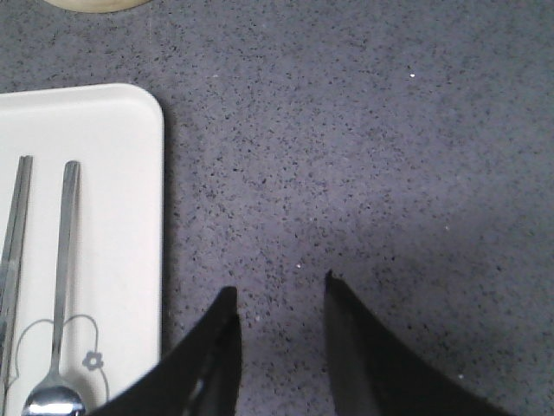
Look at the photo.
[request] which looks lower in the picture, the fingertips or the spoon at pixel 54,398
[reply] the spoon at pixel 54,398
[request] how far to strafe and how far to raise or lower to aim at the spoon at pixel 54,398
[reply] left 12.1 cm and down 11.1 cm
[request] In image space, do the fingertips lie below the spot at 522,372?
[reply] no
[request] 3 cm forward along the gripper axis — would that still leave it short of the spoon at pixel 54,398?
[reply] yes
